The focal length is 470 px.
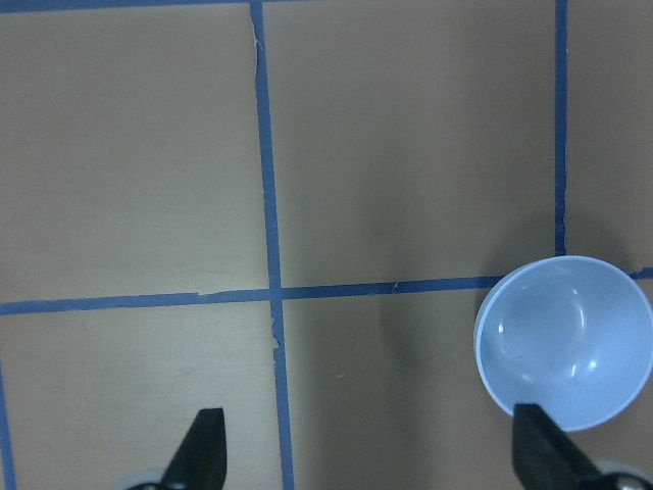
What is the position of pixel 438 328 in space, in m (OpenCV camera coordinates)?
(0.091, 0.068, 0.397)

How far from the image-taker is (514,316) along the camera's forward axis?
393 mm

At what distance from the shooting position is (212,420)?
13.6cm

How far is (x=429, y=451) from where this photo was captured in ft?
1.33

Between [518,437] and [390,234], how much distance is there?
0.26 m

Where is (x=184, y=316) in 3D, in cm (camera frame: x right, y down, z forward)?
(-11.9, 5.8, 38.9)

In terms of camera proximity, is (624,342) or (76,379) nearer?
(624,342)

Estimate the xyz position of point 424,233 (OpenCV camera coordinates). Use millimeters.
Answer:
(79, -11, 389)

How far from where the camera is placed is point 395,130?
38.0 centimetres

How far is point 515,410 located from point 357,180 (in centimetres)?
26.3

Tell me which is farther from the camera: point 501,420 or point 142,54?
point 501,420

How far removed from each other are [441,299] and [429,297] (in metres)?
0.01

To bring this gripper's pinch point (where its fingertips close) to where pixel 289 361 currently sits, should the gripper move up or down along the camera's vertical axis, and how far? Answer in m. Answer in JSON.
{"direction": "down", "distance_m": 0.039}

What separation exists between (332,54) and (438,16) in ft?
0.29

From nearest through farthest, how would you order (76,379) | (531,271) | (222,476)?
1. (222,476)
2. (531,271)
3. (76,379)

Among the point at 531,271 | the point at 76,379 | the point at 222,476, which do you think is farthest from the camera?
the point at 76,379

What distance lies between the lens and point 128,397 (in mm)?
394

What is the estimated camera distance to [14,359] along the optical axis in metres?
0.39

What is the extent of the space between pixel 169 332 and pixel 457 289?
241 mm

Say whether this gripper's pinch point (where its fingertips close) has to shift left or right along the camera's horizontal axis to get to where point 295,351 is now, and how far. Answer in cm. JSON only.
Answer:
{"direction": "left", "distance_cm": 4.1}

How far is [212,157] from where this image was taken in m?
0.38

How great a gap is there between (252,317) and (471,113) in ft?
0.80

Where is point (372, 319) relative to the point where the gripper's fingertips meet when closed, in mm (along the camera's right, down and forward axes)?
(24, 3, 234)

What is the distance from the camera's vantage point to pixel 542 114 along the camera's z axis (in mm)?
382

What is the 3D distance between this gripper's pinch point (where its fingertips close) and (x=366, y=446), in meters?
0.27

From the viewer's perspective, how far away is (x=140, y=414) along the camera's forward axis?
0.40 metres
